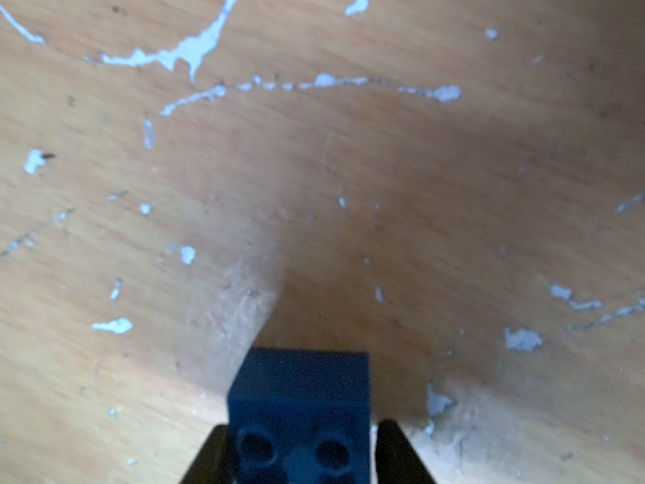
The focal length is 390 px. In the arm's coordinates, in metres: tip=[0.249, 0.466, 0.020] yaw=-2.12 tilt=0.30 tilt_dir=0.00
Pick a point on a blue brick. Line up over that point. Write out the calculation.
Blue brick: pixel (297, 398)
Where the gripper would land: (297, 444)
Gap right in the picture ≈ 0.001 m
Gap up in the picture ≈ 0.017 m
Picture right, in the arm's axes = (cos(yaw), sin(yaw)) = (cos(-2.12), sin(-2.12)) = (-0.522, -0.853)
Picture up, in the arm's axes = (-sin(yaw), cos(yaw)) = (0.853, -0.522)
Move = gap right × picture right + gap up × picture up = 0.001 × (-0.522, -0.853) + 0.017 × (0.853, -0.522) = (0.014, -0.010) m
New position = tip + move = (0.249, 0.466) + (0.014, -0.010) = (0.263, 0.456) m
Length of the move = √(0.014² + (-0.010)²) = 0.017 m
Lined up already (within 0.02 m)? 0.017 < 0.02, so yes
